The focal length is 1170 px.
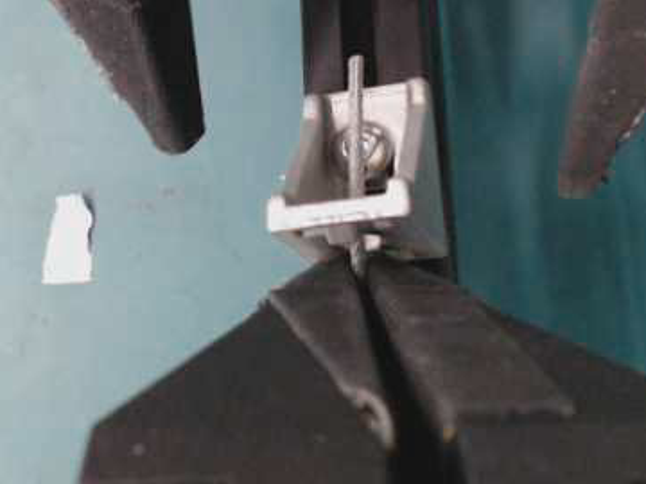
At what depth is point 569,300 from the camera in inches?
8.03

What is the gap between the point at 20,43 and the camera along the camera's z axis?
0.777ft

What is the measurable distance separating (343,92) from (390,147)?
0.046 feet

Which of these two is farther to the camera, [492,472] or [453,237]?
[453,237]

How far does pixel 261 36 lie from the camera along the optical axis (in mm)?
226

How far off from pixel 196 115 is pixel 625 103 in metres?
0.060

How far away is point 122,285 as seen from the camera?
0.722 feet

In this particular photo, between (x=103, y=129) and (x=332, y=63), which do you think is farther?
(x=103, y=129)

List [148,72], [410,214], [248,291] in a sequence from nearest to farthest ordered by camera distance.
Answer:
[148,72] < [410,214] < [248,291]

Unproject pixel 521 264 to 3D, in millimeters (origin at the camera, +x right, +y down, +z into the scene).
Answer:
(35, 4, 207)

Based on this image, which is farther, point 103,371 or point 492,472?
point 103,371

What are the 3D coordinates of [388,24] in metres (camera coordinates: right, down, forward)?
(0.011, -0.036, 0.191)

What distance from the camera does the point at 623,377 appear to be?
0.323 ft

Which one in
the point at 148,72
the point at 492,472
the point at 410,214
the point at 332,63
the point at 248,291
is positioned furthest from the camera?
the point at 248,291

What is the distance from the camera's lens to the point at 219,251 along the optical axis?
218 mm

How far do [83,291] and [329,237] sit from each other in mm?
67

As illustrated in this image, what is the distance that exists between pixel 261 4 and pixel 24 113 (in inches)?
2.07

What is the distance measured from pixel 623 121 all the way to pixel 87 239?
118mm

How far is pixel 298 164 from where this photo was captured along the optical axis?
17.9 centimetres

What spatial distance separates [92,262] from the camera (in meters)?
0.222

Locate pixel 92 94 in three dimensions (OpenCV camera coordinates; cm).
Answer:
(-4.6, -3.0, 23.1)

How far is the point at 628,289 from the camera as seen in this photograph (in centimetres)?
20.2
